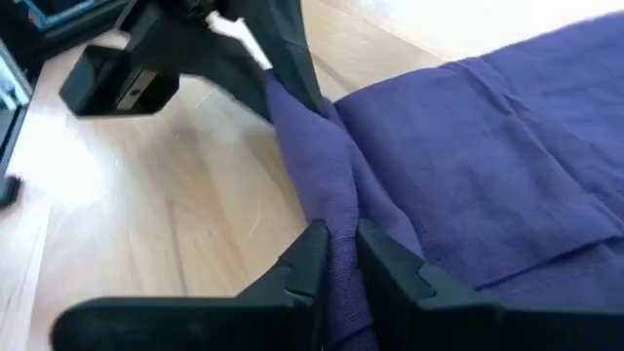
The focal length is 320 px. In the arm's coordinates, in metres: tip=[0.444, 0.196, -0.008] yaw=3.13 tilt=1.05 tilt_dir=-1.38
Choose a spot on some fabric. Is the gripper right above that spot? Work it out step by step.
Fabric: at (466, 154)
Going straight down, the gripper lands at: (343, 230)
Offset right in the image ≈ 0.051 m
Offset up in the image ≈ 0.039 m
Image right, in the arm's axes = (cos(yaw), sin(yaw)) = (cos(3.13), sin(3.13)) = (-1.000, 0.012)
Image up, in the arm's axes = (-sin(yaw), cos(yaw)) = (-0.012, -1.000)
Move = offset right × image right + offset up × image up = 0.051 × (-1.000, 0.012) + 0.039 × (-0.012, -1.000) = (-0.051, -0.038) m
New position = tip + move = (0.444, 0.196) + (-0.051, -0.038) = (0.393, 0.158) m
Distance to move = √((-0.051)² + (-0.038)²) = 0.064 m
Lined up (within 0.02 m)? 0.064 ≥ 0.02, so no
